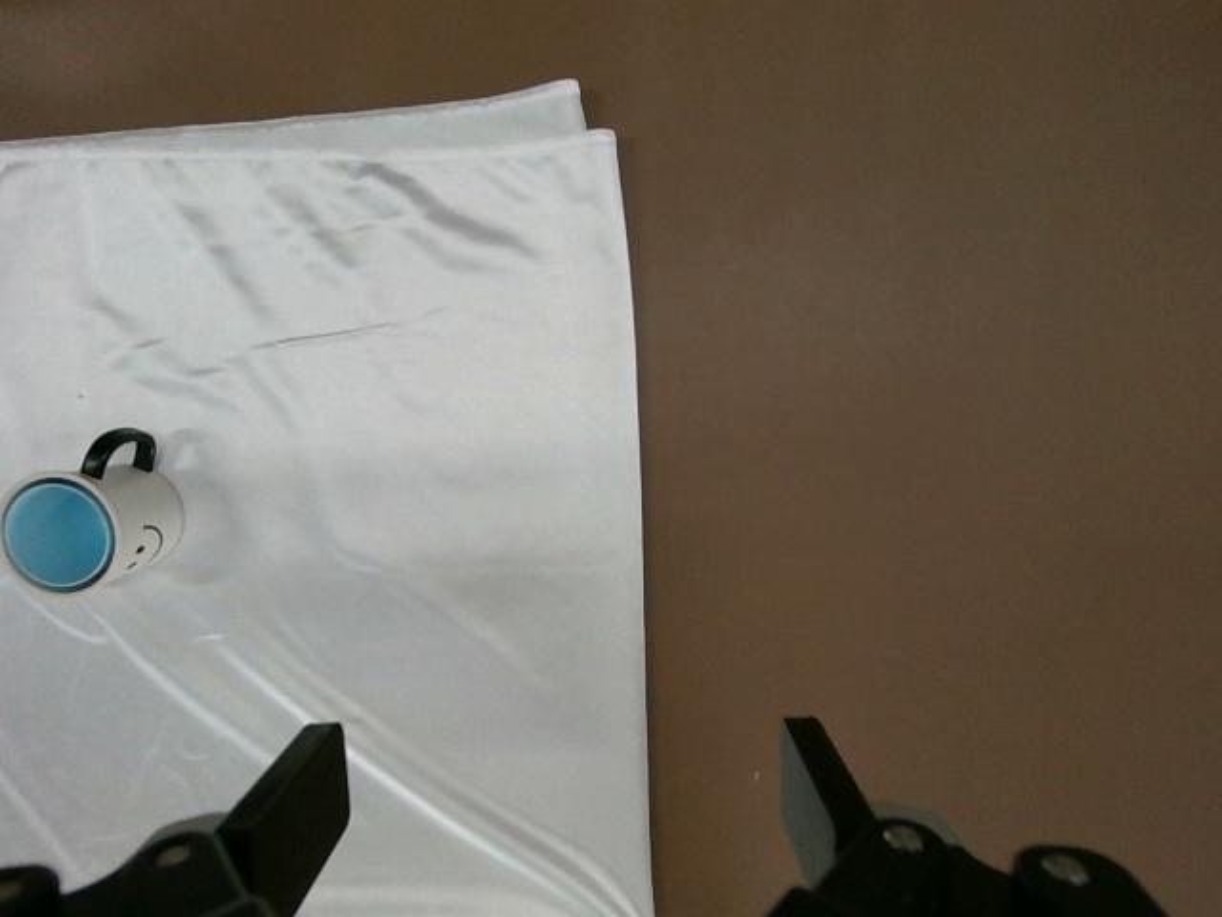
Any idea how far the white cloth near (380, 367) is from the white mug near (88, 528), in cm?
Best guess: 23.7 cm.
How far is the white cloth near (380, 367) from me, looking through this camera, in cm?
Its depth is about 59.4 cm.
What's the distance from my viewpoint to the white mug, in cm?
That's 52.7 cm.
